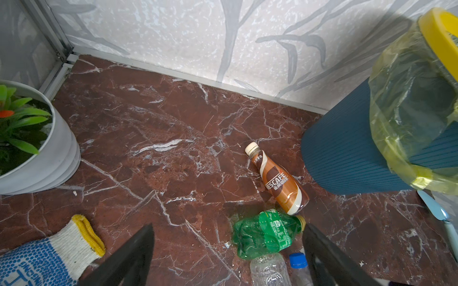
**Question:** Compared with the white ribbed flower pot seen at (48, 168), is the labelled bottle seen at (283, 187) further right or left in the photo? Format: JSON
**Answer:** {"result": "right"}

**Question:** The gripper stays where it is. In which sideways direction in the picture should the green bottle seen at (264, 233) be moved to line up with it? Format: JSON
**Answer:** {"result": "left"}

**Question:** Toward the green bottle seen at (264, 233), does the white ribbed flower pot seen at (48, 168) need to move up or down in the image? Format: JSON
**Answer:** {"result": "down"}

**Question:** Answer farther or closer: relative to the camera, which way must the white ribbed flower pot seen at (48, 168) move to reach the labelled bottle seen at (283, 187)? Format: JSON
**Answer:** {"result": "farther"}

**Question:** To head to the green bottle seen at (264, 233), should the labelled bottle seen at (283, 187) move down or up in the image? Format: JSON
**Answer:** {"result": "down"}

